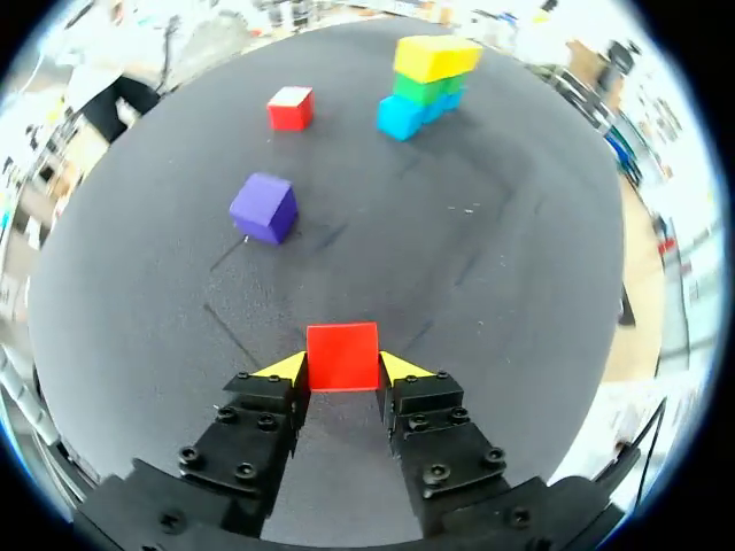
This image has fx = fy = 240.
Let me know the depth of point (156, 264).
14.5 cm
Which object has the greater depth, point (214, 320) or point (470, 76)?
point (470, 76)
How far is point (557, 235) from me, looking through this camera?
16.7 cm
Please report the distance between the lens and point (457, 188).
17.4 cm
Let me know the depth of point (410, 286).
14.8 cm
Can you tell how far point (368, 123) is from the camera?
19.5 cm
